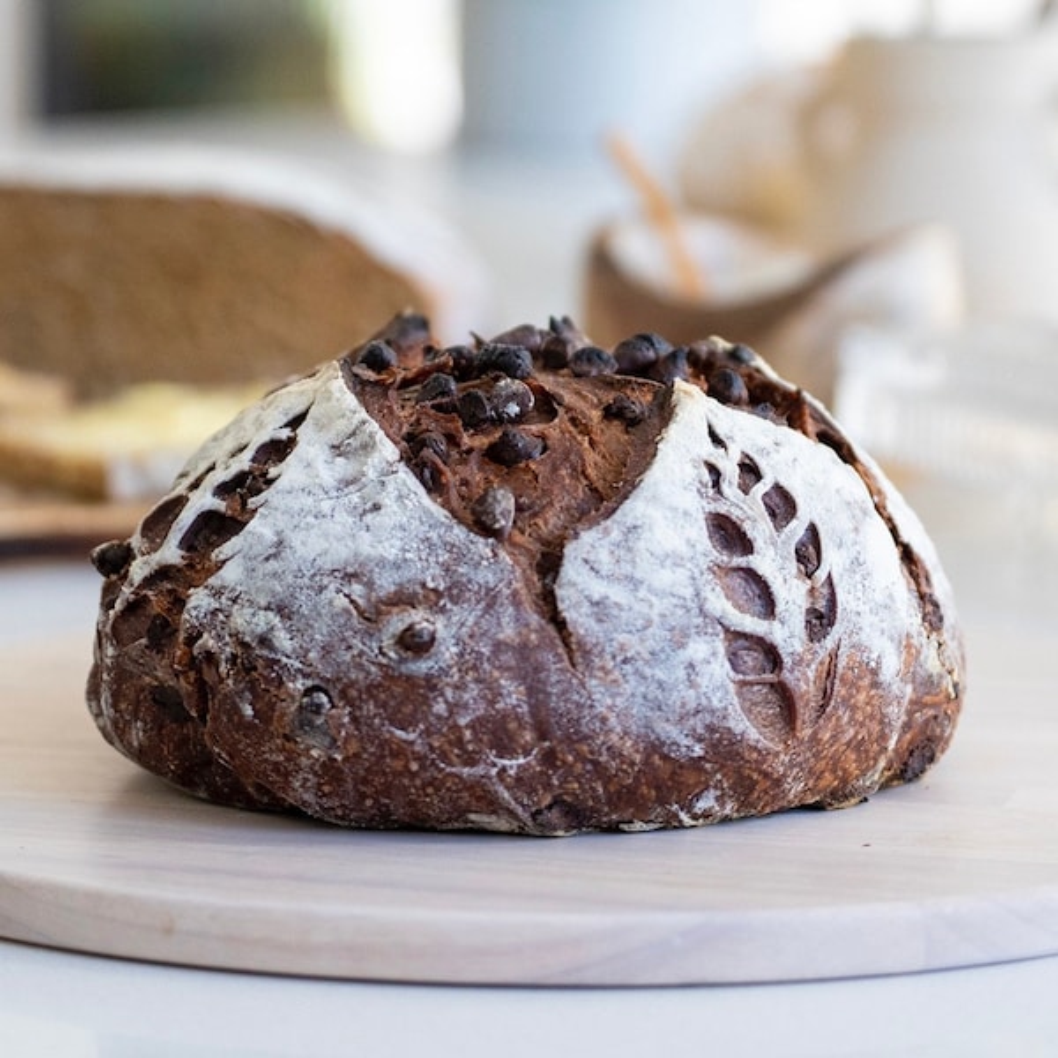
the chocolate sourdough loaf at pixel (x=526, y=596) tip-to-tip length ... 19 cm.
